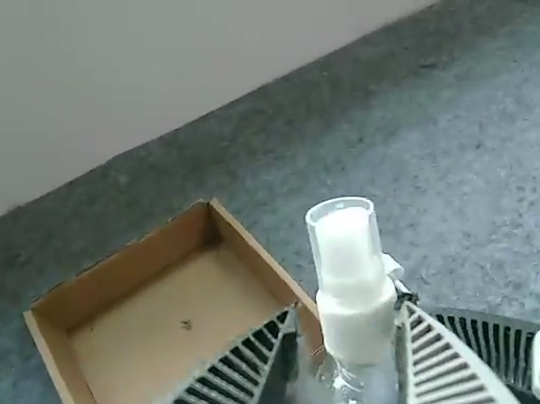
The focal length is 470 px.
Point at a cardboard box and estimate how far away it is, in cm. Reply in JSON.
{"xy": [125, 330], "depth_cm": 35.1}
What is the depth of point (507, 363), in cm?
13.8
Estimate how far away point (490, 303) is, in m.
0.340
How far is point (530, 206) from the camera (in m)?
0.390
